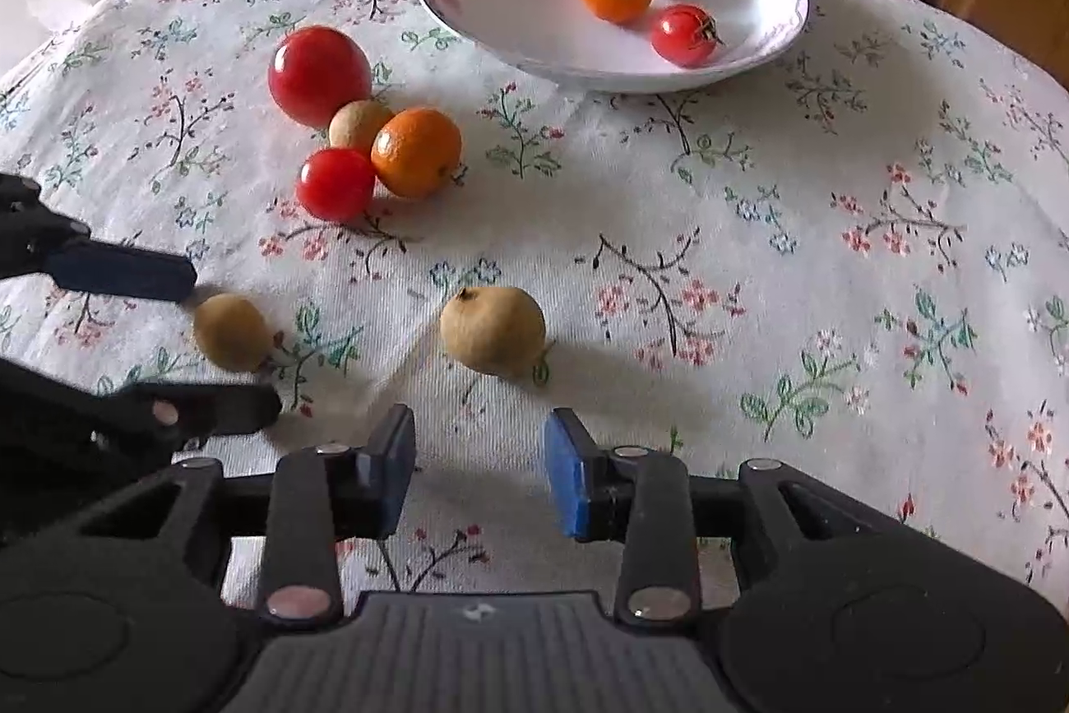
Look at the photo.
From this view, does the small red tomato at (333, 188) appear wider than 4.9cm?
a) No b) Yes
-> a) No
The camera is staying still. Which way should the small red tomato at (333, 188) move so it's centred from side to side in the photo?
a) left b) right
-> b) right
